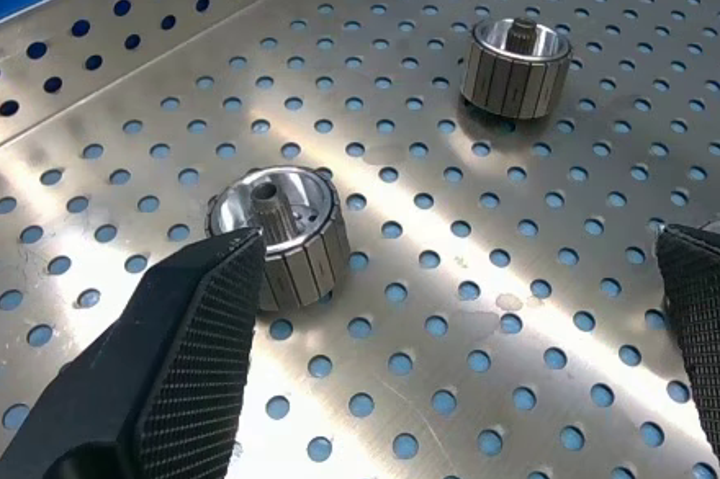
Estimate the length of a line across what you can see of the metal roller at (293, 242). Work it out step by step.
True span ≈ 4.4 cm
Opposite edges: (247, 174), (328, 293)
Span in the image = √((328 - 247)² + (293 - 174)²) = 144 px
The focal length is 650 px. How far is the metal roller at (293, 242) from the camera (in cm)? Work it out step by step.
Distance from the camera = focal length × true span / span in the image = 650 × 4.4 / 144 = 19.9 cm
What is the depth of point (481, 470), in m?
0.170
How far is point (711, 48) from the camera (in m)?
0.291
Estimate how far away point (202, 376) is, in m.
0.074
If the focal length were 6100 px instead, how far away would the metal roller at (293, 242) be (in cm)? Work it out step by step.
Distance from the camera = focal length × true span / span in the image = 6100 × 4.4 / 144 = 186.4 cm
